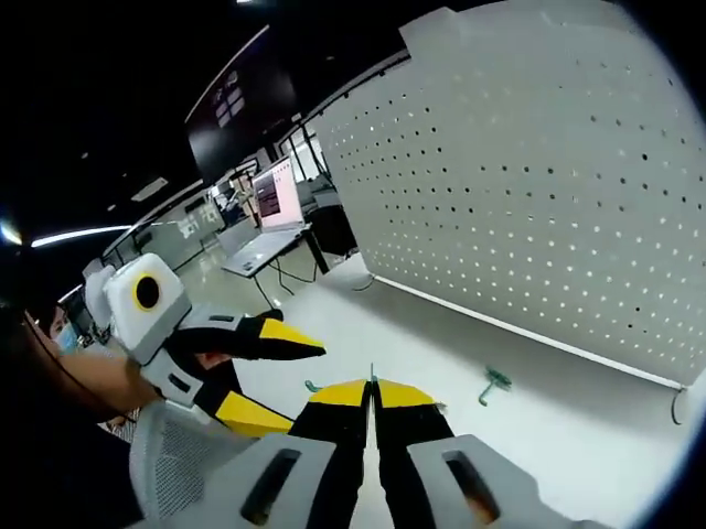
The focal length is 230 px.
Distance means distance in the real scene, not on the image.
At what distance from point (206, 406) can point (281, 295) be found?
243.5 cm

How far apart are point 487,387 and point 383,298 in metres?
0.279

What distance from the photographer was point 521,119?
0.478 ft

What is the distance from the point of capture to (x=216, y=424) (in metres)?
0.228

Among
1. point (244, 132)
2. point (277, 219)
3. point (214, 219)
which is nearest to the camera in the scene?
point (244, 132)

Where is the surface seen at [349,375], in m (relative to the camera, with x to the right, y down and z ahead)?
(-0.027, 0.161, 0.330)

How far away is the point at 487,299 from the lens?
0.308 meters

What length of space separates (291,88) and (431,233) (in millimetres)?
493

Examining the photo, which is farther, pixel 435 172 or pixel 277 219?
pixel 277 219

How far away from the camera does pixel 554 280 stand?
8.05 inches

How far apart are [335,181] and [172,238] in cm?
600.7

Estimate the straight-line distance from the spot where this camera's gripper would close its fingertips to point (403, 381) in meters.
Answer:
0.195

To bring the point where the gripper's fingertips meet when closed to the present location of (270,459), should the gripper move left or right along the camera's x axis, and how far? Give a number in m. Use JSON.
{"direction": "left", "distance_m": 0.038}

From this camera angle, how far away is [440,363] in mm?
297

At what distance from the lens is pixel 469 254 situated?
0.294 m

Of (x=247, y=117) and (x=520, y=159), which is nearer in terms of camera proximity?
(x=520, y=159)

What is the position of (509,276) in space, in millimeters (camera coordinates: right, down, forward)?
(180, 8, 258)

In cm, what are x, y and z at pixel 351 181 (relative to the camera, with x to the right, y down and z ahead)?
(-2.9, -16.5, 41.3)

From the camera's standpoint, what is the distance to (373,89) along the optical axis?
24.6 centimetres

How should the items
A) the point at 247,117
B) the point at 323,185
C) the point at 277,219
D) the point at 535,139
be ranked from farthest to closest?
the point at 323,185, the point at 277,219, the point at 247,117, the point at 535,139

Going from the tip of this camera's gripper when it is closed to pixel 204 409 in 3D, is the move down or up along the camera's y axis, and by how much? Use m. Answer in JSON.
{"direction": "down", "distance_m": 0.029}

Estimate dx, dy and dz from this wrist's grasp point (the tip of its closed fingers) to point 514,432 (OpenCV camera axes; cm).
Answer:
(15.1, 12.4, 4.2)

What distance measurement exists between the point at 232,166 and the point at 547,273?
0.886 meters

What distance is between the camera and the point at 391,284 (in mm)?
503

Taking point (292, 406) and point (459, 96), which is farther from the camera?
point (292, 406)

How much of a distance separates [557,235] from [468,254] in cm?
13.1

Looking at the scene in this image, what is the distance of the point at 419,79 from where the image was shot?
19.4 cm
